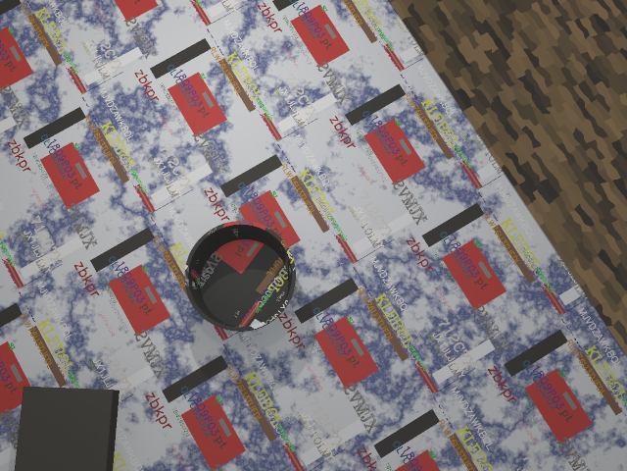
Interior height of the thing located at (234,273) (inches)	2.0
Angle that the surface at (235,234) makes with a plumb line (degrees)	7
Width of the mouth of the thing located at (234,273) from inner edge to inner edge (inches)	4.2
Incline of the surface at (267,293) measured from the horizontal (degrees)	0
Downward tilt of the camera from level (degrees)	78
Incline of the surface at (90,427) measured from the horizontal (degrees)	0
